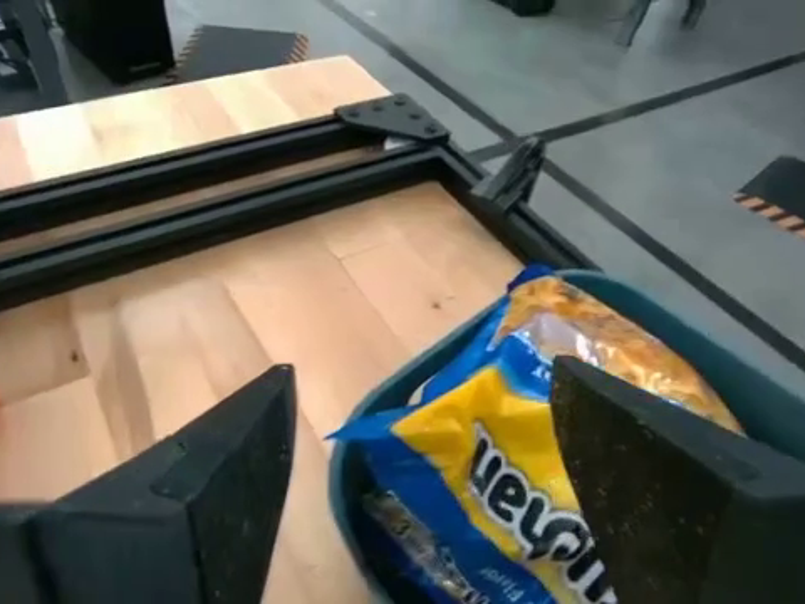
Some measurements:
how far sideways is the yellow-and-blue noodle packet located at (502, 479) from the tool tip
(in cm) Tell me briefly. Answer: My estimate is 2.4cm right.
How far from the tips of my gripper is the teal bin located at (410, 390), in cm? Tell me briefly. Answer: The teal bin located at (410, 390) is 6.7cm away.
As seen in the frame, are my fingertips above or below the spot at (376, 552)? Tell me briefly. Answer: In the frame, the fingertips are above the spot at (376, 552).
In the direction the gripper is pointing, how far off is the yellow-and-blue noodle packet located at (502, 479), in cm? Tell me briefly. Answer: 1.7cm more.
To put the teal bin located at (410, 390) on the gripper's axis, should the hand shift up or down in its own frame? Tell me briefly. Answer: Shift down.
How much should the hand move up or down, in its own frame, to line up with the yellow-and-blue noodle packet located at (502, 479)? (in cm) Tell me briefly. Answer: Go 3.4cm down.
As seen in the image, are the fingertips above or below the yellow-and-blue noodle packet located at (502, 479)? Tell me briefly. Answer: The fingertips appear above the yellow-and-blue noodle packet located at (502, 479) in the image.
